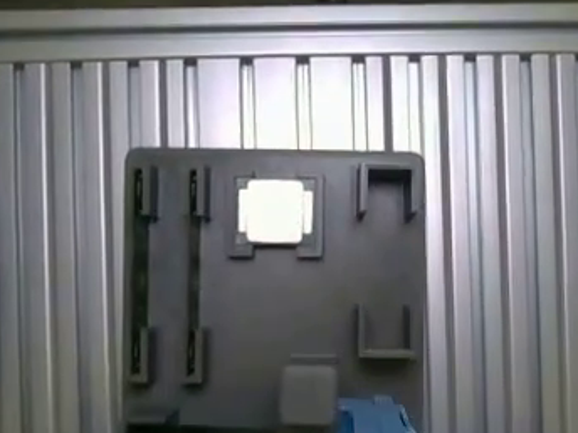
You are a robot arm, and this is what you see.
What distance separates the spot at <93, 281> from the camera (inches)?
18.3

Please tell me the depth of the spot at <86, 61> as seen from the camera. Give it in inches.
19.1

How far are the spot at <242, 20> and the spot at <172, 326> from each other (inches)?
8.6

